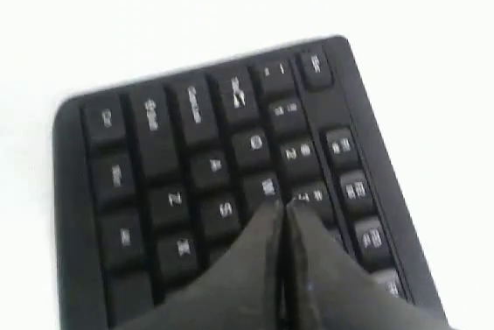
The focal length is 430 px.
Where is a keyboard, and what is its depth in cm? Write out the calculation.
Location: (168, 159)
Edges: (55, 216), (394, 176)
Span in pixels = √((394 - 55)² + (216 - 176)²) = 341 px
Physical span ≈ 14.0 cm
Distance from the camera = focal length × physical span / span in pixels = 430 × 14.0 / 341 = 17.7 cm
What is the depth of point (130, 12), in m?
0.22
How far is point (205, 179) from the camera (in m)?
0.18
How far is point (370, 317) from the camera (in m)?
0.06
